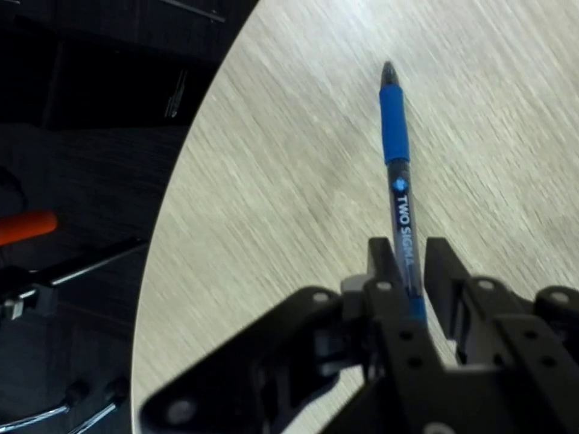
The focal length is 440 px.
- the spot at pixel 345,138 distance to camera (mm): 219
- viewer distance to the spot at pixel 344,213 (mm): 228
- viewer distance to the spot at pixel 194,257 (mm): 262
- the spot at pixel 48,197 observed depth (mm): 1228
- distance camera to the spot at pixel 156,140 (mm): 1095
